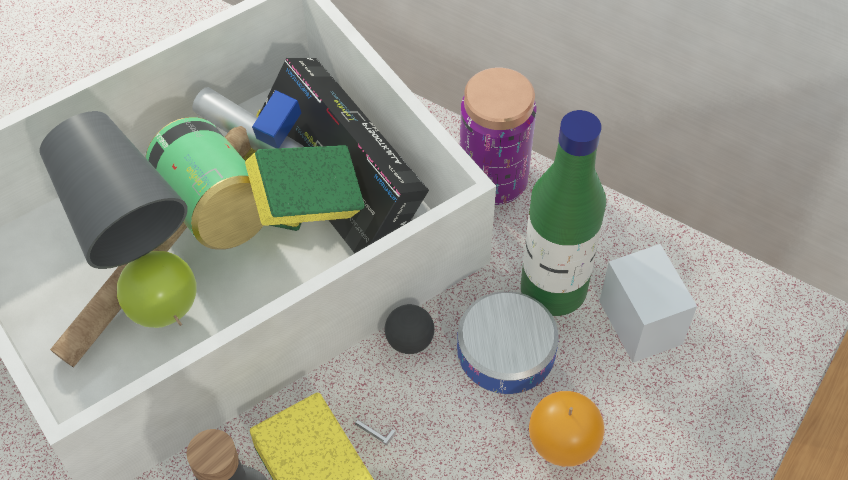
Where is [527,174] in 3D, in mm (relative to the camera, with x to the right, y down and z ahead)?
(95, -60, 1114)

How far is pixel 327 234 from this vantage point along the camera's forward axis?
1108 mm

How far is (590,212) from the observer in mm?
943

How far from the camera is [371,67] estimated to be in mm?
1069

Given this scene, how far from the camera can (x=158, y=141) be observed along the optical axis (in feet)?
3.468

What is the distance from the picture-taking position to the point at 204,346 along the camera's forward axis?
0.913 m

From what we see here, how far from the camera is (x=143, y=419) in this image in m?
0.923

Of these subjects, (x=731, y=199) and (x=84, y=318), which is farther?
(x=731, y=199)

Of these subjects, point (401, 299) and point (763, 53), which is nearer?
point (401, 299)

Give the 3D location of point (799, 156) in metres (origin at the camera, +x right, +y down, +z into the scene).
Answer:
(0.433, -0.096, 1.391)

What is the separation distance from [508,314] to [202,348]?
0.869 ft

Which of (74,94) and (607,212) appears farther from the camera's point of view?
(607,212)

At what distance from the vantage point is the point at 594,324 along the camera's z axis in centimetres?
105.9

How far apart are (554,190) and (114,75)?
0.408 meters

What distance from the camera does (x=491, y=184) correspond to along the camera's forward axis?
0.994 meters

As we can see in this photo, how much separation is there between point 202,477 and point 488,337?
33.4cm

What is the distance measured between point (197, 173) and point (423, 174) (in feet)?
0.674
